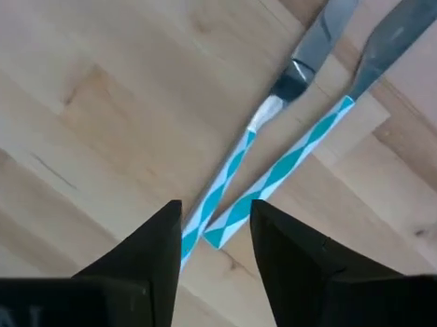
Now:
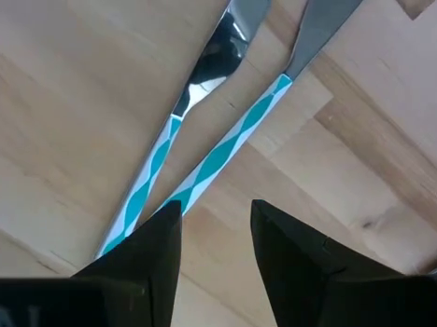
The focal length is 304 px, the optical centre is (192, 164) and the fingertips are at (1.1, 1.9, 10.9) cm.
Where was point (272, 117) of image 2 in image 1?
[335, 132]
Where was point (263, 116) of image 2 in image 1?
[327, 132]
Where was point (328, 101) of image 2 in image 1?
[385, 119]
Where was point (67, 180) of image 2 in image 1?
[153, 180]
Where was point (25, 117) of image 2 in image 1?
[125, 127]
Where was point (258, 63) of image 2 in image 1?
[324, 87]
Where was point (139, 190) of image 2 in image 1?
[215, 191]
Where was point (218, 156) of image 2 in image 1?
[284, 165]
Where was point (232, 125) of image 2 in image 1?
[298, 138]
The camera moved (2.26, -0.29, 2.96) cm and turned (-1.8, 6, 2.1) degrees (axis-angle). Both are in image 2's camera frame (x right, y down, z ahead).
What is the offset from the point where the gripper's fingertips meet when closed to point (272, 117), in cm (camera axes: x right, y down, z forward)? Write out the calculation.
Match in image 1: (335, 132)
Lens distortion: small
Without the rotation = (335, 132) rotated by (1.8, -6, -2.1) degrees = (297, 119)
Shift in x = 297 − 272 = 25 px
Pixels from centre = 297 − 192 = 105 px
Depth = (focal length × move right − pixels from centre × move ahead) ÷ shift = (304 × 2.26 − 105 × 2.96) ÷ 25 = (687.04 − 310.8) ÷ 25 = 376.24 ÷ 25 = 15.0 cm
Right of the camera = (x − centre x) × depth ÷ focal length = (272 − 192) × 15.0 ÷ 304 = 3.9 cm
Down from the camera = (y − centre y) × depth ÷ focal length = (117 − 164) × 15.0 ÷ 304 = -2.3 cm
Offset = (right, down, depth) − fingertips = (3.9, -2.3, 15.0) − (1.1, 1.9, 10.9) = (2.8, -4.2, 4.1) cm
Between the fingers? no
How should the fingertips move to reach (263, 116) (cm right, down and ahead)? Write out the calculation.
Match in image 1: (327, 132)
Lens distortion: small
Without the rotation = (327, 132) rotated by (1.8, -6, -2.1) degrees = (290, 120)
Shift in x = 290 − 263 = 27 px
Pixels from centre = 290 − 192 = 98 px
Depth = (focal length × move right − pixels from centre × move ahead) ÷ shift = (304 × 2.26 − 98 × 2.96) ÷ 27 = (687.04 − 290.08) ÷ 27 = 396.96 ÷ 27 = 14.7 cm
Right of the camera = (x − centre x) × depth ÷ focal length = (263 − 192) × 14.7 ÷ 304 = 3.4 cm
Down from the camera = (y − centre y) × depth ÷ focal length = (116 − 164) × 14.7 ÷ 304 = -2.3 cm
Offset = (right, down, depth) − fingertips = (3.4, -2.3, 14.7) − (1.1, 1.9, 10.9) = (2.3, -4.2, 3.8) cm
Between the fingers? no
